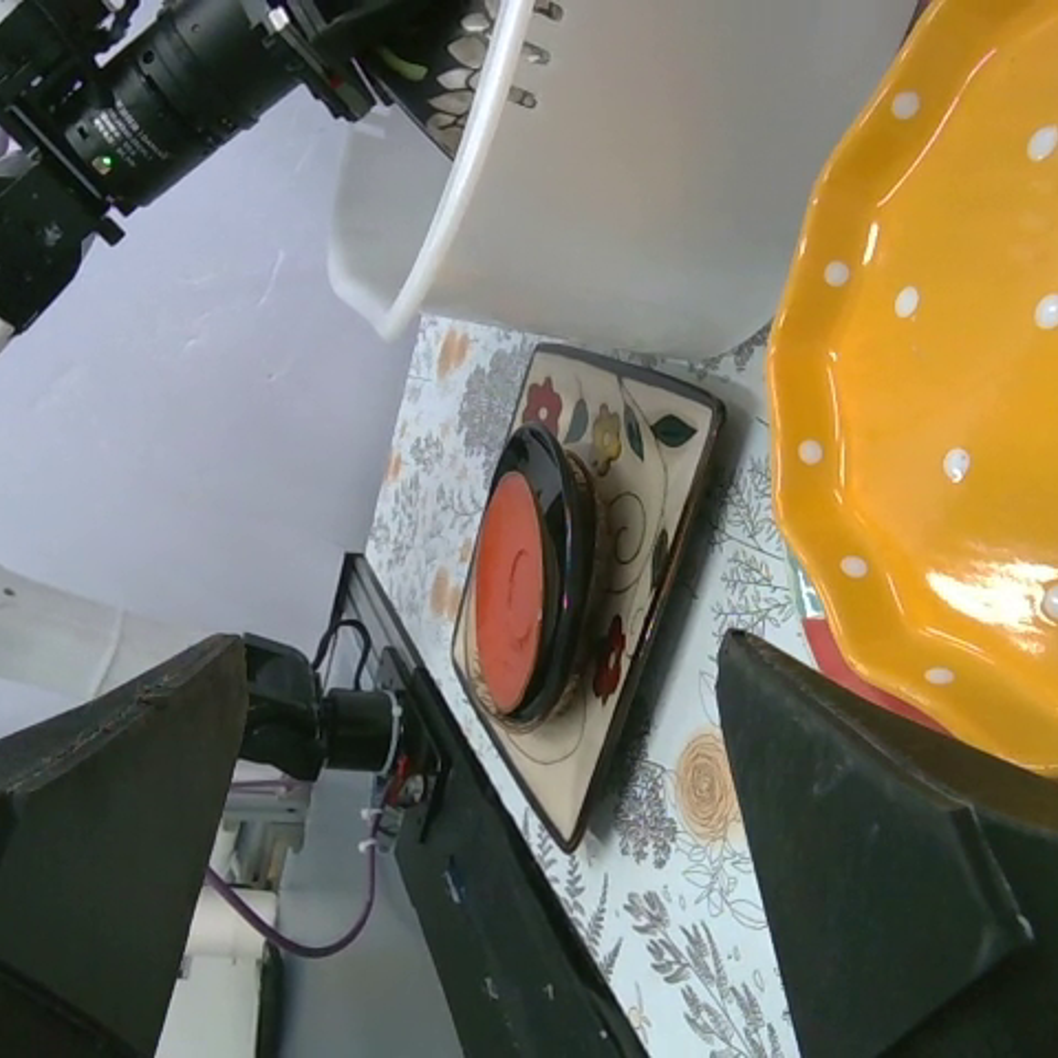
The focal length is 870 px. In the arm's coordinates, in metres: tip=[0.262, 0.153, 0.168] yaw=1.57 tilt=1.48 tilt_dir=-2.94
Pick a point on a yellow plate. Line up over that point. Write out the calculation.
Yellow plate: at (981, 358)
Spot straight below the gripper: (984, 728)
Error right in the image: about 0.024 m
Error up in the image: about 0.087 m
Image right, in the arm's axes = (cos(yaw), sin(yaw)) = (cos(1.57), sin(1.57)) = (0.001, 1.000)
Image up, in the arm's axes = (-sin(yaw), cos(yaw)) = (-1.000, 0.001)
Move = error right * image right + error up * image up = 0.024 * (0.001, 1.000) + 0.087 * (-1.000, 0.001) = (-0.087, 0.024) m
New position = tip + move = (0.262, 0.153) + (-0.087, 0.024) = (0.175, 0.177) m
Distance to move = sqrt((-0.087)^2 + 0.024^2) = 0.090 m
Already lined up (within 0.02 m)? 0.090 >= 0.02, so no
